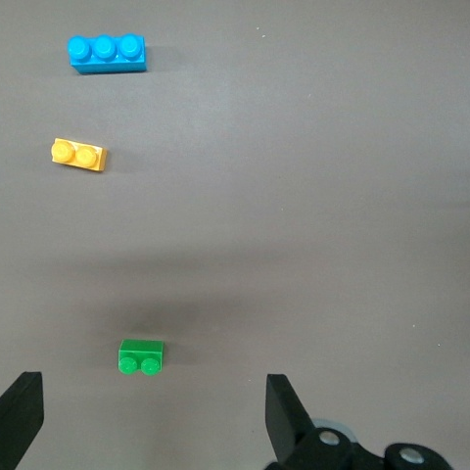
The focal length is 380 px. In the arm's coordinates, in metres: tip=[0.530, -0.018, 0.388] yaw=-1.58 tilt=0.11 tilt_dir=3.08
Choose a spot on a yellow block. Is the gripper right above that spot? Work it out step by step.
Yellow block: at (67, 152)
Going straight down, the gripper lands at: (174, 227)
Gap right in the picture ≈ -0.132 m
Gap up in the picture ≈ 0.110 m
Picture right, in the arm's axes = (cos(yaw), sin(yaw)) = (cos(-1.58), sin(-1.58)) = (-0.009, -1.000)
Picture up, in the arm's axes = (-sin(yaw), cos(yaw)) = (1.000, -0.009)
Move = gap right × picture right + gap up × picture up = -0.132 × (-0.009, -1.000) + 0.110 × (1.000, -0.009) = (0.111, 0.131) m
Target = tip + move = (0.530, -0.018) + (0.111, 0.131) = (0.641, 0.113) m
Distance to move = √(0.111² + 0.131²) = 0.172 m
Lined up (within 0.02 m)? 0.172 ≥ 0.02, so no
